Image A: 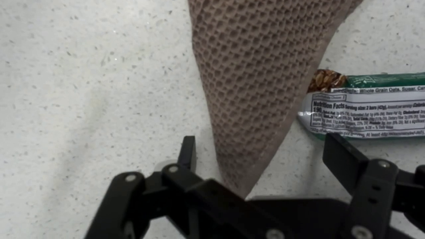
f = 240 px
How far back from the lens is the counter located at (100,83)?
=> Estimated at 17.3 centimetres.
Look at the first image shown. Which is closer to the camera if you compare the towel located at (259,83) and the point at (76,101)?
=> The nearer one is the towel located at (259,83).
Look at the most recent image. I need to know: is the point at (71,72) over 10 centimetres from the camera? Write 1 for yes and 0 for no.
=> 1
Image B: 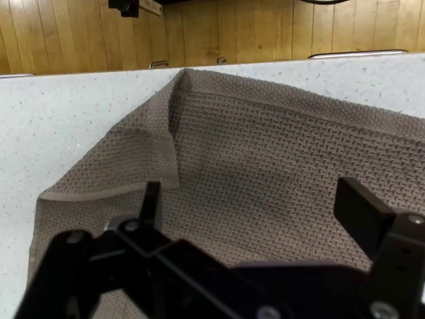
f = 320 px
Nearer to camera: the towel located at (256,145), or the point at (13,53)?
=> The towel located at (256,145), it seems.
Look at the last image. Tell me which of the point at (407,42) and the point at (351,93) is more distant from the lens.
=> The point at (407,42), I'd say.
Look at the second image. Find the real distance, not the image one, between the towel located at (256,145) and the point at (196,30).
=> I'd say 89.7 centimetres.
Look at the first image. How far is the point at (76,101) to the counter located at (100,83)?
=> Around 2.4 centimetres.
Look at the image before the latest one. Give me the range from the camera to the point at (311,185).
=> Somewhere near 19.3 centimetres.
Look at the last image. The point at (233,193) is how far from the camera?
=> The camera is 28.6 centimetres from the point at (233,193).
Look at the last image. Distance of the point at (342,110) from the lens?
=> 25.1 centimetres, roughly.
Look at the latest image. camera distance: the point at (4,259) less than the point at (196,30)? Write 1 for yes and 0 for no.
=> 1
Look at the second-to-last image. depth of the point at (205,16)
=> I'd say 13.3 centimetres.
